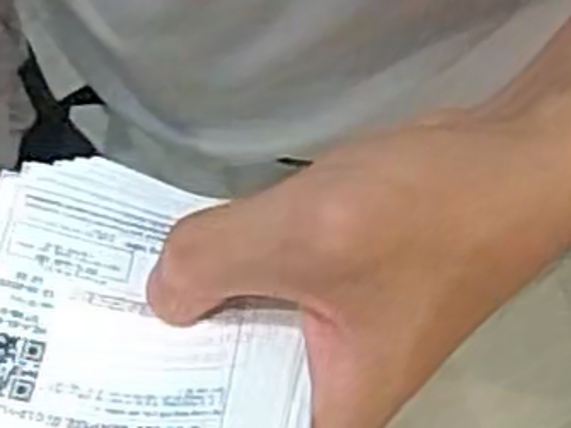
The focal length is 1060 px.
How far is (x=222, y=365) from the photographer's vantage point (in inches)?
10.57

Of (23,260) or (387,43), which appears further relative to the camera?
(387,43)

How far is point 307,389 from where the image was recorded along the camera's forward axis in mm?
255

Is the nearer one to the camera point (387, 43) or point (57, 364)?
point (57, 364)

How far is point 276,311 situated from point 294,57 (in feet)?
0.502

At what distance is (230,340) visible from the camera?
0.273 m

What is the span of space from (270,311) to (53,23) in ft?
1.059

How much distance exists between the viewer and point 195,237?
0.849ft

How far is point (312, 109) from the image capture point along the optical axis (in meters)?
0.432

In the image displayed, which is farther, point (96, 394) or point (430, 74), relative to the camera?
point (430, 74)

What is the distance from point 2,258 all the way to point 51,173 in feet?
0.096

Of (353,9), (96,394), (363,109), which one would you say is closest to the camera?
(96,394)

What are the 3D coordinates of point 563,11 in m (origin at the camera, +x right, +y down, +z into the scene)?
(0.094, -0.068, 0.358)

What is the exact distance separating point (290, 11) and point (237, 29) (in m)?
0.028

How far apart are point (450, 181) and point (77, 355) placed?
10.4cm

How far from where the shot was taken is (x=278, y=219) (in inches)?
9.68

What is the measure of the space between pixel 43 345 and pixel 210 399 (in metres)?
0.045

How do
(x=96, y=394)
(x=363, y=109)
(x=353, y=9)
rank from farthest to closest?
(x=363, y=109) > (x=353, y=9) > (x=96, y=394)

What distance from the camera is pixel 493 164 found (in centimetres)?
26.2

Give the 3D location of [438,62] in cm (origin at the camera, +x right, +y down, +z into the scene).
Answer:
(5.6, -5.5, 39.0)

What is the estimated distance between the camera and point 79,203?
0.958ft

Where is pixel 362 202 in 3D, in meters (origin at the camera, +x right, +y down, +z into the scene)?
(0.017, -0.003, 0.239)

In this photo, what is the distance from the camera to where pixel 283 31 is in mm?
388
